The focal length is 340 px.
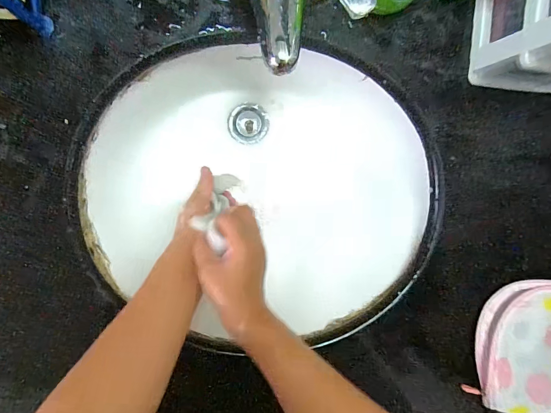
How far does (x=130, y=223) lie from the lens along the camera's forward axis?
17.28 inches

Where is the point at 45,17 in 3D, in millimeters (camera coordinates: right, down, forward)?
(-228, -187, 315)

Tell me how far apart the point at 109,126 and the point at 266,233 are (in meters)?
0.267

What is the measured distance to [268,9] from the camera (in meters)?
0.304

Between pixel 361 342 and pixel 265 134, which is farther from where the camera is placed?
pixel 265 134

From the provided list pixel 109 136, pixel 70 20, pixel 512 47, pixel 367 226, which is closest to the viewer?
pixel 70 20

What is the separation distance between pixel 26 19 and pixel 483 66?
1.537 feet

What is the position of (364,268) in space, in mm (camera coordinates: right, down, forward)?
(122, 87, 487)

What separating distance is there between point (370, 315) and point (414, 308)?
0.056 m

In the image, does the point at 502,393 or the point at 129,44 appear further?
the point at 502,393

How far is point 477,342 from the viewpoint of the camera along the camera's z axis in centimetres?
45.1

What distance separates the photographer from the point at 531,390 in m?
0.462

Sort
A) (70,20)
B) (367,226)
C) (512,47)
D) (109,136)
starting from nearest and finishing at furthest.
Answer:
(70,20), (512,47), (109,136), (367,226)

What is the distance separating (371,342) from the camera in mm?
435

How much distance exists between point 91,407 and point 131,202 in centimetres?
25.0

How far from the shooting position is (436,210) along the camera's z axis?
0.439 metres

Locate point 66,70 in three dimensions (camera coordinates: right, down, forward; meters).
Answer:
(-0.216, -0.141, 0.331)

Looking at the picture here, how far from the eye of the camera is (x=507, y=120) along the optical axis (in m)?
0.431

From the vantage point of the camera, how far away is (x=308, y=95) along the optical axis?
20.25 inches

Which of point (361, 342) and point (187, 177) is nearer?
point (361, 342)

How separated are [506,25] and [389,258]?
299mm

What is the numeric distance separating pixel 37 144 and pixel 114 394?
10.36 inches

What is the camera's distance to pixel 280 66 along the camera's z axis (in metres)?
0.312
